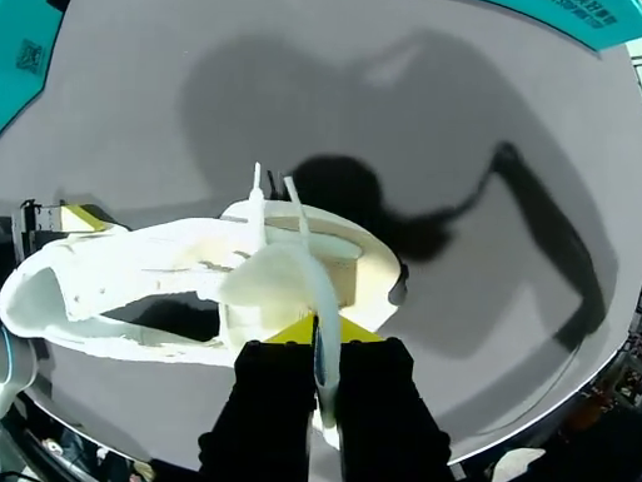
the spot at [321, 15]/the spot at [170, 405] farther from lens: The spot at [170, 405]
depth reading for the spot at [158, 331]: 0.177 metres
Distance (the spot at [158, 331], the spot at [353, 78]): 0.245 metres
